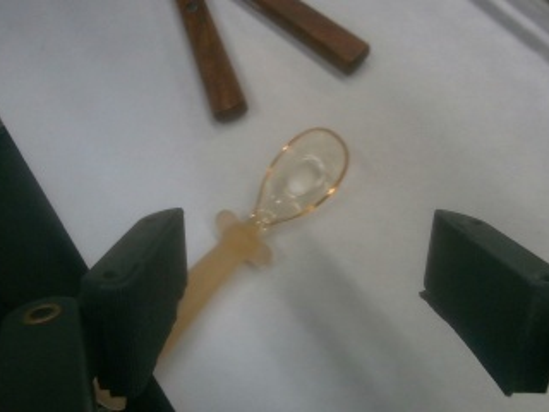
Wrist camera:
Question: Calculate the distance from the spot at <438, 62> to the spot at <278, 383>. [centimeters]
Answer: 15.9 cm

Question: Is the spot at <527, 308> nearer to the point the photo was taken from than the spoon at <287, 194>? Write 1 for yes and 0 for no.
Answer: 1

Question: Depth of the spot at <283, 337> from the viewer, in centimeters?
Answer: 14.3 cm

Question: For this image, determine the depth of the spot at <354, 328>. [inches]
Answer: 5.6 in

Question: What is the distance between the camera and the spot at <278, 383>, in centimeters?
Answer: 13.8 cm

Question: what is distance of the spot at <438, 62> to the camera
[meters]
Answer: 0.177 m

